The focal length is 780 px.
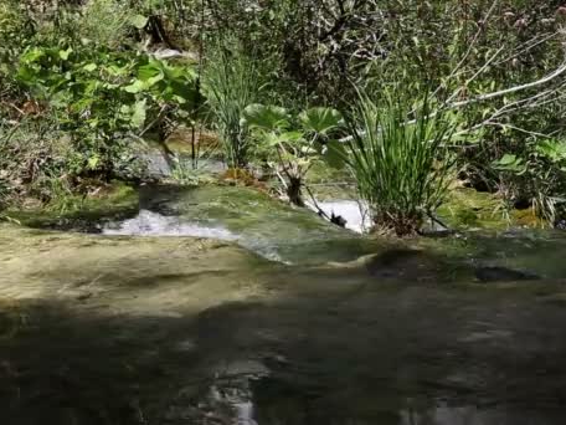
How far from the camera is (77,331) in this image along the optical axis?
2.22 m

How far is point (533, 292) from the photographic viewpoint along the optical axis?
8.58 feet

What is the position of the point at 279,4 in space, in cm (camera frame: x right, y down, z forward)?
(-3, -212, 795)

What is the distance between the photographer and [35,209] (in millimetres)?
5207

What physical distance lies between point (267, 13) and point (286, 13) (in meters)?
0.19

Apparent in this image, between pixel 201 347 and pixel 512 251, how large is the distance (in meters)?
2.90

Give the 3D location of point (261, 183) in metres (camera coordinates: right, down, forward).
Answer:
(-0.18, -0.24, 6.36)

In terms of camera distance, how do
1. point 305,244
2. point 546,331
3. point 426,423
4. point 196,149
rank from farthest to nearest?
point 196,149 → point 305,244 → point 546,331 → point 426,423

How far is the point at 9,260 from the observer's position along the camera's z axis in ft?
10.5

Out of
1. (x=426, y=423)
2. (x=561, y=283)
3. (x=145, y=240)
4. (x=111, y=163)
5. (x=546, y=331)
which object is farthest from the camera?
(x=111, y=163)

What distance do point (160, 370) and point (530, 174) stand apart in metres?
5.21

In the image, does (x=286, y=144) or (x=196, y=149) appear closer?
(x=286, y=144)

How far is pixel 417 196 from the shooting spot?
4.66 m

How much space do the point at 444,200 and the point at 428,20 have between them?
8.95 ft

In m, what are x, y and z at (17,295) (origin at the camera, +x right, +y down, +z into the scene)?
(-0.92, 0.29, 2.67)

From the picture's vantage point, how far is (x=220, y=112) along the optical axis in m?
6.70

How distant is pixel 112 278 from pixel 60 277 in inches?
7.9

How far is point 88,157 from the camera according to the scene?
572cm

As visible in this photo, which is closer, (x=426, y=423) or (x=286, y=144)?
(x=426, y=423)

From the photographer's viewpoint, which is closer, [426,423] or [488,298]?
[426,423]

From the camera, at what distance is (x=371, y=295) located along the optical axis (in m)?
2.64

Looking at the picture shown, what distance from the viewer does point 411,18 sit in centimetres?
772

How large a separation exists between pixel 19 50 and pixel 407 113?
3479 mm
